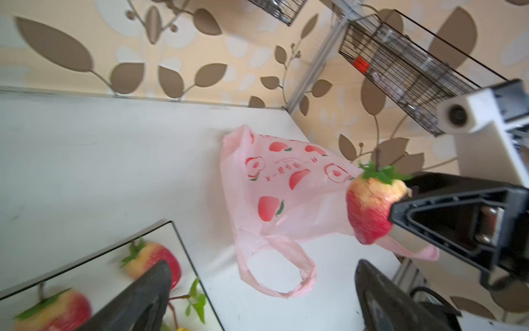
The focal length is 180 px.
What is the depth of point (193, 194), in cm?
40.9
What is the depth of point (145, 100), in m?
0.514
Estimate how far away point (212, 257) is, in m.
0.349
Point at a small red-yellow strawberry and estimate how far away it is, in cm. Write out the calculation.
Location: (377, 189)
Endpoints: (356, 238), (387, 166)
Size in the image = √((387 - 356)² + (238 - 166)²) = 78 px
Physical size ≈ 7.1 cm
Distance = focal length × physical size / size in the image = 180 × 7.1 / 78 = 16.4 cm
